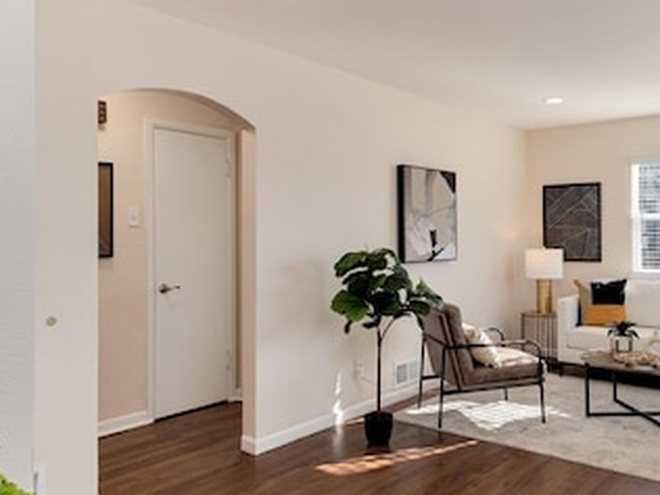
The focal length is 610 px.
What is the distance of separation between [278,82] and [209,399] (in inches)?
103

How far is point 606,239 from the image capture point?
240 inches

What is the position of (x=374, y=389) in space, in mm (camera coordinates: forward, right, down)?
(4704, 364, 1090)

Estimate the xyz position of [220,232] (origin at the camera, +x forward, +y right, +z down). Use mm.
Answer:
(5102, -866, -123)

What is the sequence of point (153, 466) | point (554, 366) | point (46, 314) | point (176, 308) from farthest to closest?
point (554, 366) → point (176, 308) → point (153, 466) → point (46, 314)

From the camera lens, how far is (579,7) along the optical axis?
9.98 feet

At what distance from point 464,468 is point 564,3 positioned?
2599 millimetres

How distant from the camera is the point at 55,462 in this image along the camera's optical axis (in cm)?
300

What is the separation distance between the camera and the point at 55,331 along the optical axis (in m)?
3.01

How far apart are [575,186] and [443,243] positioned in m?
1.98

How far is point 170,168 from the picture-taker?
4757mm

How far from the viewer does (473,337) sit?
4.26 metres

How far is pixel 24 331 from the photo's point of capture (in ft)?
4.86

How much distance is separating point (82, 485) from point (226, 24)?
2485 millimetres

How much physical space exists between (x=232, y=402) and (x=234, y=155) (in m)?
2.04

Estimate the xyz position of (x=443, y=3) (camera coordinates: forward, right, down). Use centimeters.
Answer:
(306, 59, -125)

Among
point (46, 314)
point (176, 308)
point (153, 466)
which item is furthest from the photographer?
point (176, 308)

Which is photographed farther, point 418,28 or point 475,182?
point 475,182

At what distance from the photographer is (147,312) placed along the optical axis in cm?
462

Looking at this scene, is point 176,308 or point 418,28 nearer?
point 418,28

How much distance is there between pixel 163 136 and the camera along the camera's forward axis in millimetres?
4702

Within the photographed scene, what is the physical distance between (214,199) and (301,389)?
1.79m
